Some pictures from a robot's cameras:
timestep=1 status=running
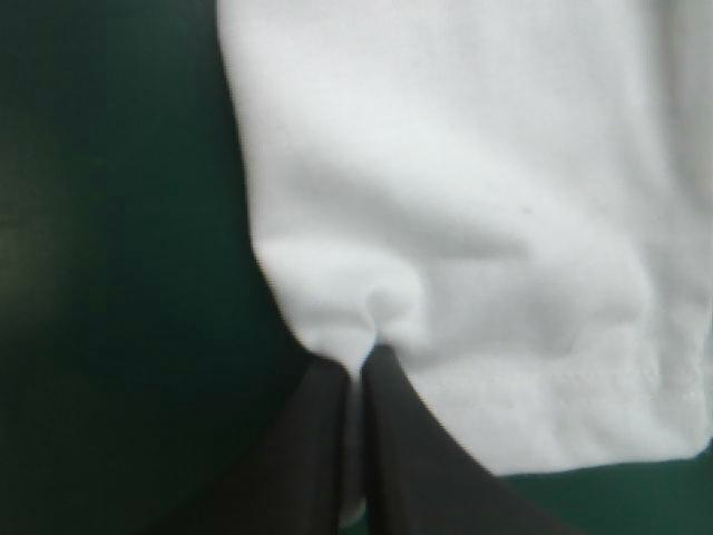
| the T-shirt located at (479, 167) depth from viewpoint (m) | 0.12 |
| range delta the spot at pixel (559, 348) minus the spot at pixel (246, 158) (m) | 0.03 |
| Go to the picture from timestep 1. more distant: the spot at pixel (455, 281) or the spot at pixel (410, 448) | spot at pixel (455, 281) |
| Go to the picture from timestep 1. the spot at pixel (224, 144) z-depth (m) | 0.11 |
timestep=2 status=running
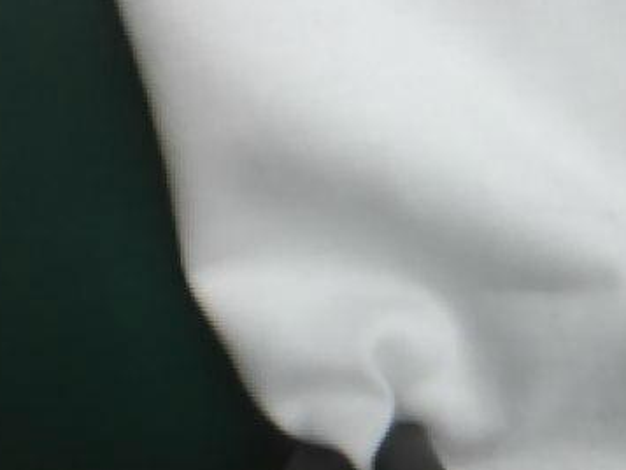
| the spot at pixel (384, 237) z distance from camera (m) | 0.12 |
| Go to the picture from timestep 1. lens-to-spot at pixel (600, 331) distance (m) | 0.14 |
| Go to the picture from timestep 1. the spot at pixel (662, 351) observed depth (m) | 0.14 |
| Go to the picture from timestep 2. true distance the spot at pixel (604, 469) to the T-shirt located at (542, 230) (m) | 0.04 |
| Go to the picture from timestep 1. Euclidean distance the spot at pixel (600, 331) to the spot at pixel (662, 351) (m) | 0.02 |
